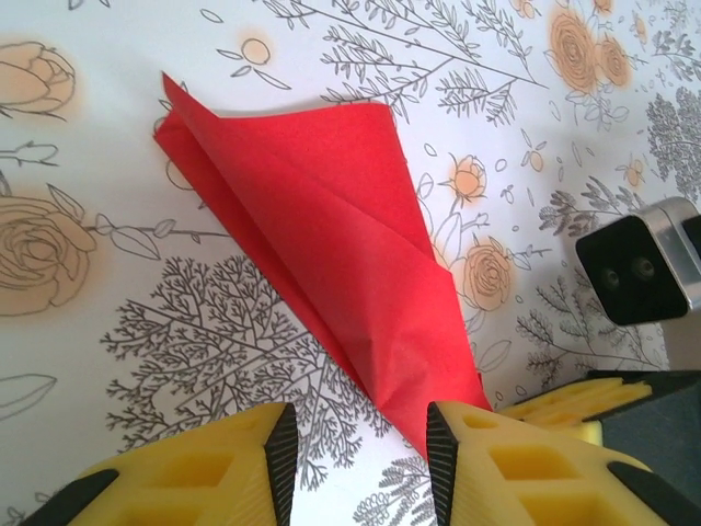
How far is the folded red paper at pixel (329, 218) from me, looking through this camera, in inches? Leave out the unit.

4.6

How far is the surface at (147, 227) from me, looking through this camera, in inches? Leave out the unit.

4.2

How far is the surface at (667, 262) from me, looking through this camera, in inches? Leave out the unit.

5.9

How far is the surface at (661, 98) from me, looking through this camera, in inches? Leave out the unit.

10.8

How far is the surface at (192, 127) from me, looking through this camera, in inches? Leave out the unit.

4.3

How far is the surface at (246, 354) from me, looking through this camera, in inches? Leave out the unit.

4.5

